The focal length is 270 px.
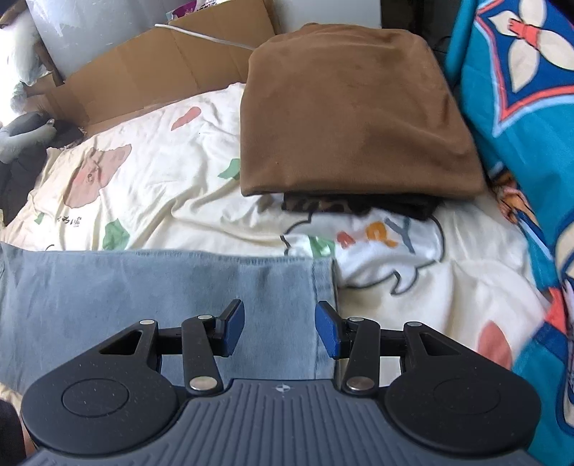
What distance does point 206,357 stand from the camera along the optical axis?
6.8cm

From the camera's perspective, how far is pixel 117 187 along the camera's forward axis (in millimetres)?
385

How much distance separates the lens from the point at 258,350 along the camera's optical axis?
220 millimetres

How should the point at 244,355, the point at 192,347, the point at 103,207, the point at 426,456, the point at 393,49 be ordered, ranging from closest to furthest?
the point at 426,456
the point at 192,347
the point at 244,355
the point at 393,49
the point at 103,207

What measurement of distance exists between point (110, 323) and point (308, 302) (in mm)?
225

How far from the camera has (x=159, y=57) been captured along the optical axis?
47.0cm

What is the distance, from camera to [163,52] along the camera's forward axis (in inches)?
18.06

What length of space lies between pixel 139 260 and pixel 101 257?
0.268 feet

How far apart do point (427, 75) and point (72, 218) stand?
2.056 ft

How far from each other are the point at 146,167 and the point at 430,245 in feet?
1.431

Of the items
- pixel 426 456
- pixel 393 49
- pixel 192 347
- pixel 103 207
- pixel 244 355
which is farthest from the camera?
pixel 103 207

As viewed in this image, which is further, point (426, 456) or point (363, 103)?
point (363, 103)

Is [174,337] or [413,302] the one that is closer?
[174,337]

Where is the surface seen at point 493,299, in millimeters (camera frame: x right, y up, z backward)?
(200, -51, -205)

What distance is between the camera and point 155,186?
0.359m

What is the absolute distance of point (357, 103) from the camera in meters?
0.244

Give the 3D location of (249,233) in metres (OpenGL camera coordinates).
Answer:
(-0.045, 0.016, -0.287)

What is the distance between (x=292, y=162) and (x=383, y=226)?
0.113 m

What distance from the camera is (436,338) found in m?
0.076

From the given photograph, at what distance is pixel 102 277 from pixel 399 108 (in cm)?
40.2

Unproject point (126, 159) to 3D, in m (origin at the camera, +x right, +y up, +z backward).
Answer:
(-0.316, 0.169, -0.423)

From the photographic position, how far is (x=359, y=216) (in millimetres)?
273

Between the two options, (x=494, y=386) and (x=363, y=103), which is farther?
(x=363, y=103)
